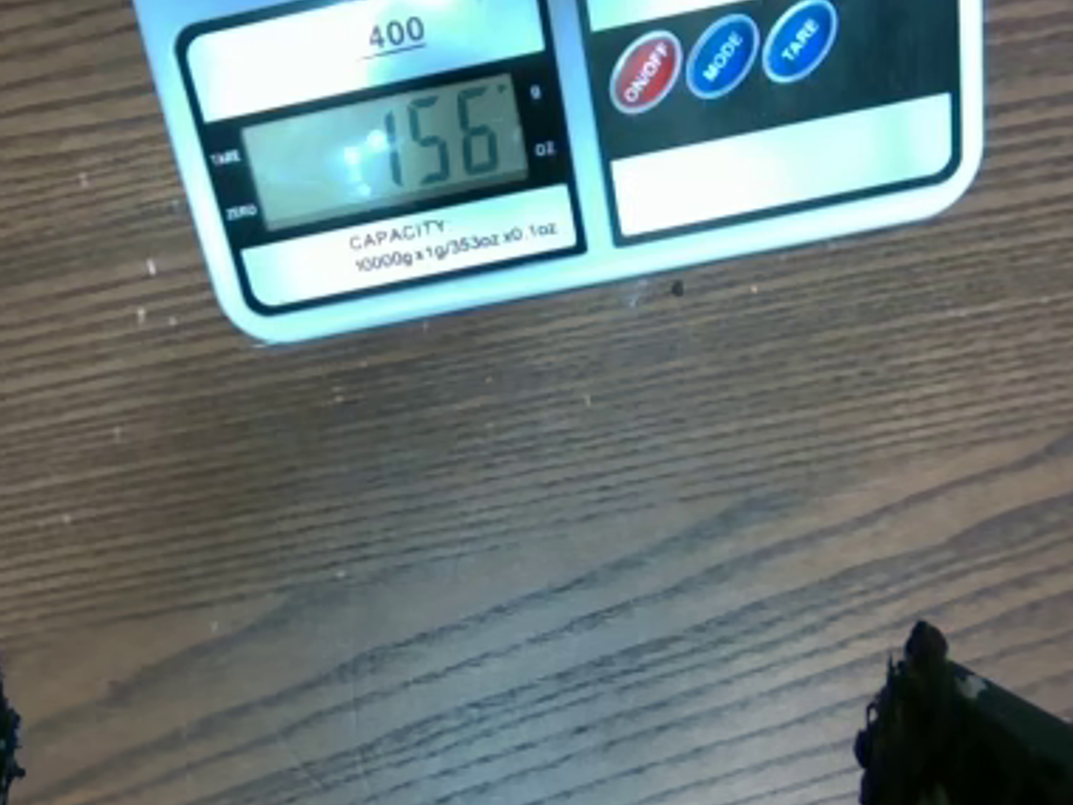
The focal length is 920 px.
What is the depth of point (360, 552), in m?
0.210
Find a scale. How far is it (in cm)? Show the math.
Location: (543, 77)
Opposite edges: (165, 103), (981, 103)
Span in the image = 981 - 165 = 816 px
Actual span ≈ 15.3 cm
Distance = focal length · actual span / span in the image = 920 · 15.3 / 816 = 17.2 cm
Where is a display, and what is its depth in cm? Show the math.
Location: (410, 148)
Opposite edges: (255, 181), (520, 124)
Span in the image = √((520 - 255)² + (181 - 124)²) = 271 px
Actual span ≈ 5.2 cm
Distance = focal length · actual span / span in the image = 920 · 5.2 / 271 = 17.7 cm
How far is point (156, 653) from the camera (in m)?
0.216
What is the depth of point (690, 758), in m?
0.221
